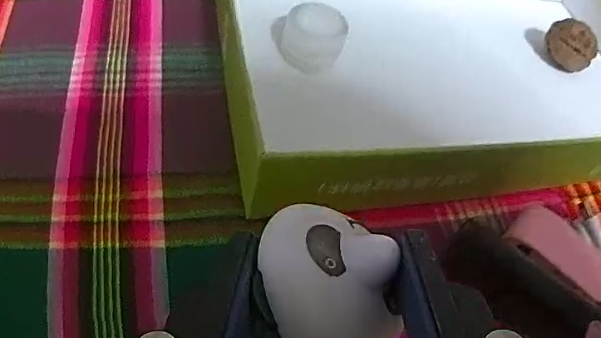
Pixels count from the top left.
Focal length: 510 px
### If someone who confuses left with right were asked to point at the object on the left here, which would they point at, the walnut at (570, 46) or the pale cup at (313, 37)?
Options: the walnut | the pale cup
the walnut

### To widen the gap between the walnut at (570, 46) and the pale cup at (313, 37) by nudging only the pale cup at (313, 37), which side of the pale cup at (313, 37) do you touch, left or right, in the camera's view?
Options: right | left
right

